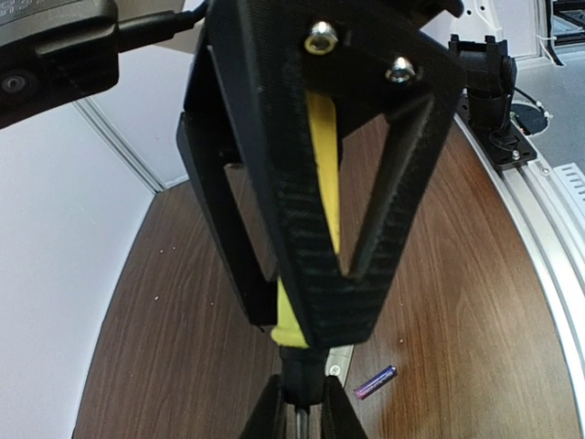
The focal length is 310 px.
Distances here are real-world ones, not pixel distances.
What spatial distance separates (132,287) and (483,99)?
0.677 metres

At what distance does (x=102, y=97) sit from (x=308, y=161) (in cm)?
78.2

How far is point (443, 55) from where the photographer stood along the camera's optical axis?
68mm

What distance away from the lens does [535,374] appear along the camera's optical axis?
7.76 inches

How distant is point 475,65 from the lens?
11.69 inches

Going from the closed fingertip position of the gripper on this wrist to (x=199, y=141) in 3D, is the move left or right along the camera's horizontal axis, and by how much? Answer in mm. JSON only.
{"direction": "left", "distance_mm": 34}

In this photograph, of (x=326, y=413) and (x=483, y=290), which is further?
(x=483, y=290)

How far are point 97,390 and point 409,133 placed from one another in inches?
23.08

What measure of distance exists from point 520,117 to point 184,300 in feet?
1.982

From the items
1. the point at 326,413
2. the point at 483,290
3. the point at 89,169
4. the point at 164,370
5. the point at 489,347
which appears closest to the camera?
the point at 326,413

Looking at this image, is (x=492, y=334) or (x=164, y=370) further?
(x=164, y=370)

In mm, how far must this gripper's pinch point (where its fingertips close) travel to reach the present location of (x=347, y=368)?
213

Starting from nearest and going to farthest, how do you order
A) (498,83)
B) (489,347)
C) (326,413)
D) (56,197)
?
(326,413)
(489,347)
(498,83)
(56,197)

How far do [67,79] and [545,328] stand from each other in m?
0.360

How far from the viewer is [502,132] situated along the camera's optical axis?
362 mm

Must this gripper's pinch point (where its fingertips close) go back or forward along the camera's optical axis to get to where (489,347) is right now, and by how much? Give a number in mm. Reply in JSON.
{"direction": "forward", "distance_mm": 141}

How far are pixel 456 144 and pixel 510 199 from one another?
133 mm

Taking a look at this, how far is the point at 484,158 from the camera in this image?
368mm

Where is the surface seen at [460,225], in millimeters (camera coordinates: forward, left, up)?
(328, -187, 4)

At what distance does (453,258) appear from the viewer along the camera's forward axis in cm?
30.8

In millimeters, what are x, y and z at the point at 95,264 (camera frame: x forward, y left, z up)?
(559, 441, -78)

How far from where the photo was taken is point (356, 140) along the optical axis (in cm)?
51.5

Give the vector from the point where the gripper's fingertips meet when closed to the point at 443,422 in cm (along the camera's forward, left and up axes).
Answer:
(11.9, -12.3, -11.6)

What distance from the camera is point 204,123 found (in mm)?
95

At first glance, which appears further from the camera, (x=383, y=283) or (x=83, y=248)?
(x=83, y=248)

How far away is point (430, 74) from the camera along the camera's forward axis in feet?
0.222

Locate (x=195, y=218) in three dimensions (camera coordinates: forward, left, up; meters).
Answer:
(0.580, 0.207, 0.020)
